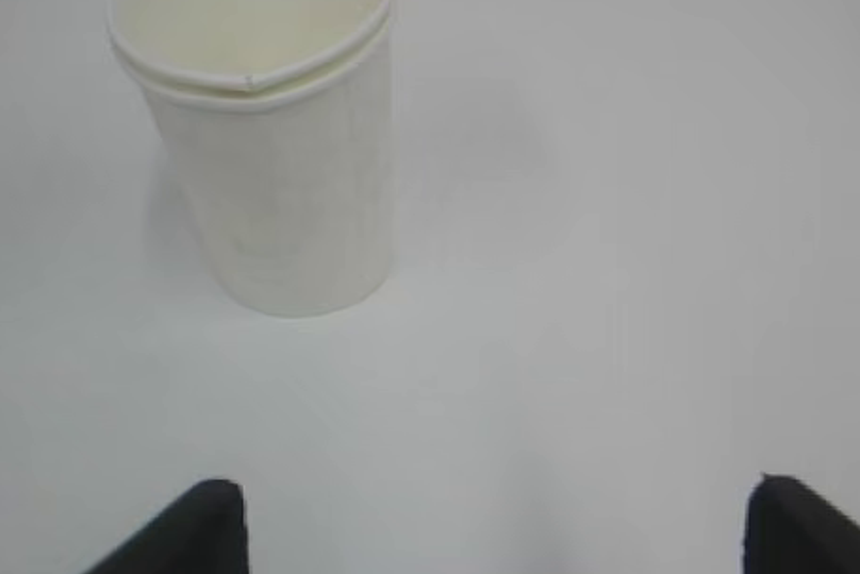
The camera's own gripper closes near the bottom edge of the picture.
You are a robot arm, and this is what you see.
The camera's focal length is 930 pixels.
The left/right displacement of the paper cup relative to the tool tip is 0.050 meters to the left.
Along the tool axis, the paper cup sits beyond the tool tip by 0.101 meters.
